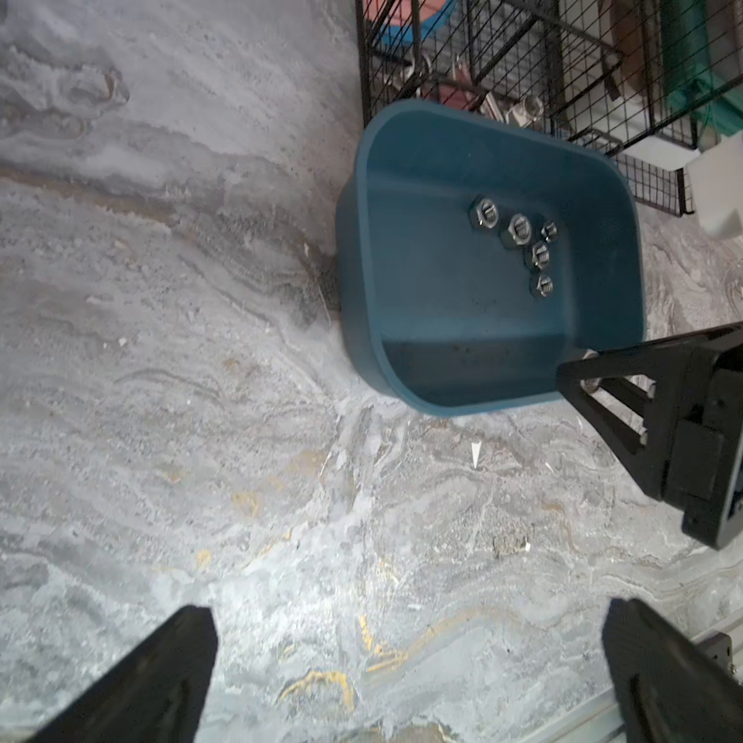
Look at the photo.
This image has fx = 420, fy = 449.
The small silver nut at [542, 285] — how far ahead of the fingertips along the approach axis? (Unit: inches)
11 inches
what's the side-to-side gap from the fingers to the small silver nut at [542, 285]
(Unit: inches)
4 inches right
